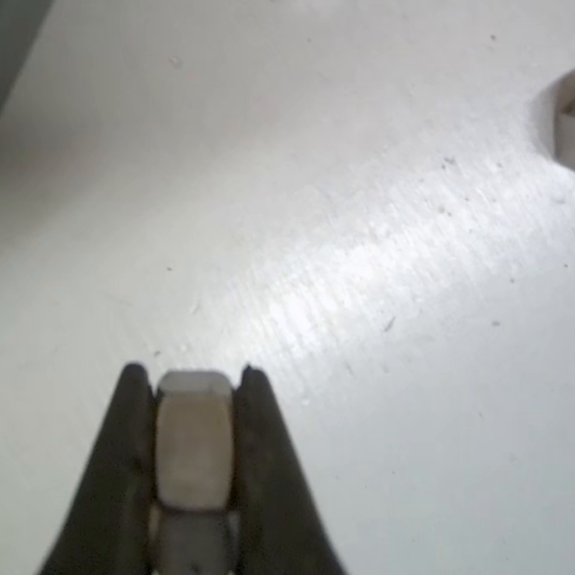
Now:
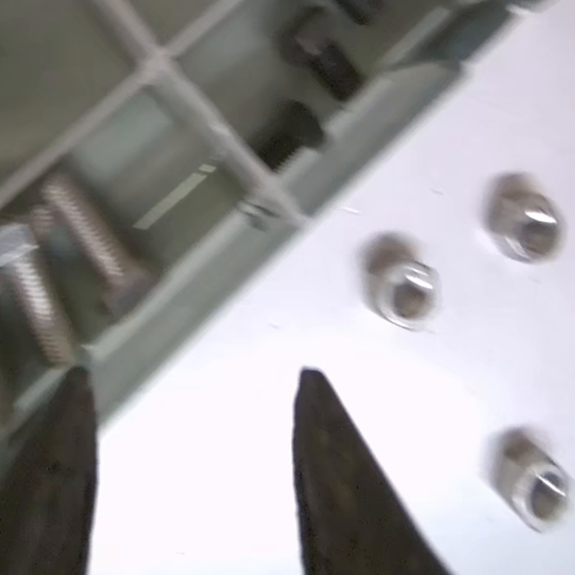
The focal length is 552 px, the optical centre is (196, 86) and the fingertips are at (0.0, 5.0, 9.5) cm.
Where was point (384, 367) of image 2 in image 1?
[327, 82]
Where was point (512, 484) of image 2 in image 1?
out of view
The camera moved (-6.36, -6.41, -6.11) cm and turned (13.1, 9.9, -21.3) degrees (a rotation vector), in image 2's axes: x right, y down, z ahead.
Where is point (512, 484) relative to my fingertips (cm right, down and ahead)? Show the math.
In image 1: out of view, so can't triangulate
Depth ≈ 21.1 cm
Right of the camera ≈ 12.1 cm
Down from the camera ≈ 14.3 cm
Offset = (right, down, depth) - fingertips = (12.1, 14.3, 21.1) - (0.0, 5.0, 9.5) = (12.1, 9.3, 11.6) cm
Would closing now pinch that exact spot? no
